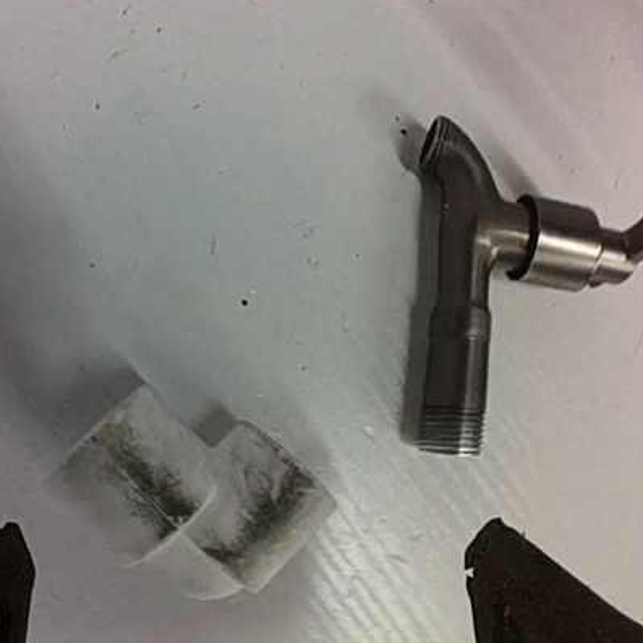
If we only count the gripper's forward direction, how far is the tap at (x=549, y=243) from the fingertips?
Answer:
0.081 m
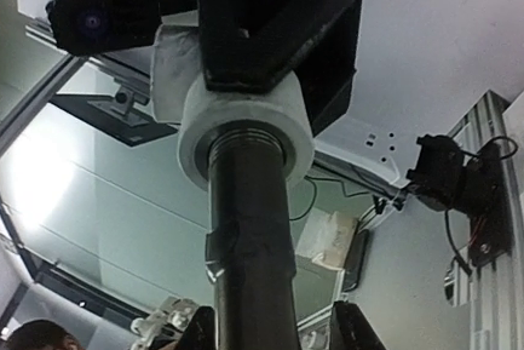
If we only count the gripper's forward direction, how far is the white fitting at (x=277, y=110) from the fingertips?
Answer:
0.034 m
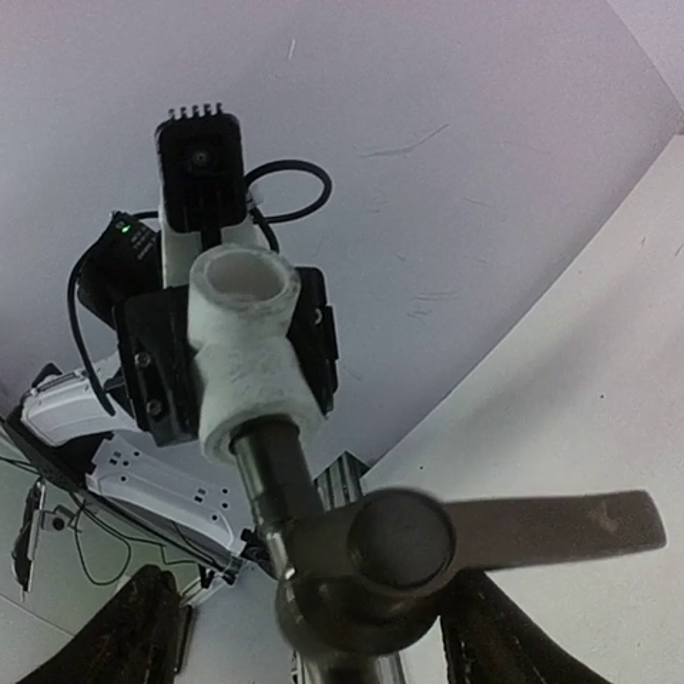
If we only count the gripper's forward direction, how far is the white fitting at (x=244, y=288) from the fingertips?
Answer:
0.083 m
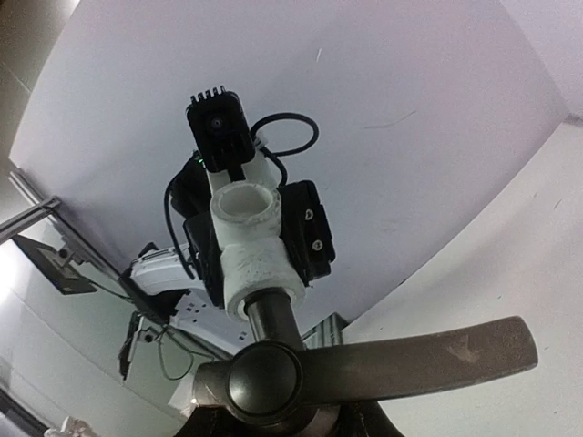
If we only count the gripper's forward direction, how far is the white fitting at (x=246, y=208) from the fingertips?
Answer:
0.079 m
